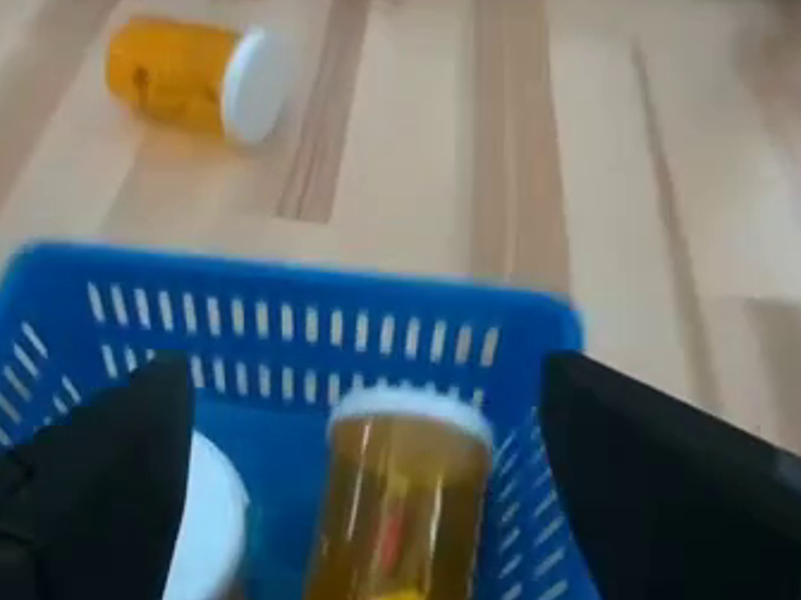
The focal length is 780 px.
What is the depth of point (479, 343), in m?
0.210
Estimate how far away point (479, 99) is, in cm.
35.8
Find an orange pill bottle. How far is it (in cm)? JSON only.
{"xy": [393, 529], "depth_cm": 17.6}
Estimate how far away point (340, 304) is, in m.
0.212
